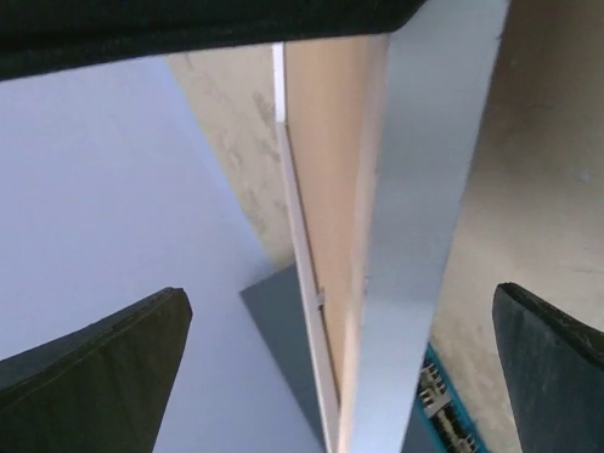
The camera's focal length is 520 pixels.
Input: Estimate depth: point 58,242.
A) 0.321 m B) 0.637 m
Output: B)
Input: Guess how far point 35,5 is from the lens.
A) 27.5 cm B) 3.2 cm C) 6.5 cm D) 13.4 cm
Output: C)
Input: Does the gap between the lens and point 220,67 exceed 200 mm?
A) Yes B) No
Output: A)
